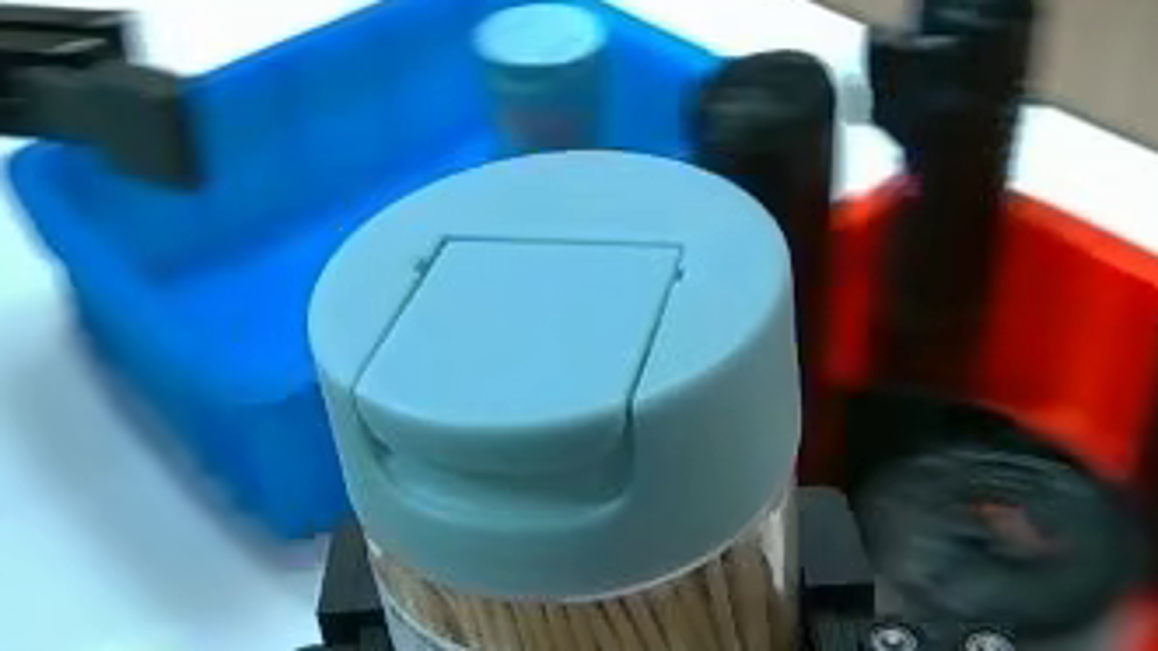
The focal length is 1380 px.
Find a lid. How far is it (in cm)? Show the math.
Pixel: (554, 330)
Endpoints: (330, 422), (790, 330)
Size in pixels = sqrt((790 - 330)**2 + (422 - 330)**2) = 469 px
Actual size ~ 4.1 cm
Distance = focal length * actual size / size in pixels = 1380 * 4.1 / 469 = 12.1 cm
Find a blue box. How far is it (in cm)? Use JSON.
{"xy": [362, 110], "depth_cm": 58.2}
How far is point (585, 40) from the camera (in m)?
0.518
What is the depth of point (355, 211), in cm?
57.8
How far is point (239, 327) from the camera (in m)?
0.521
